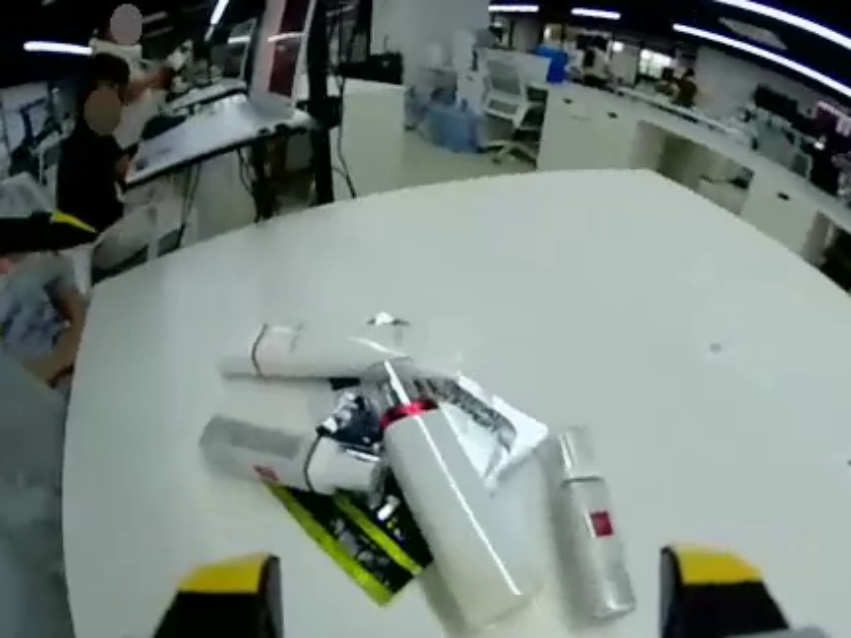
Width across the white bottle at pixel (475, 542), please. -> 1.5 inches.
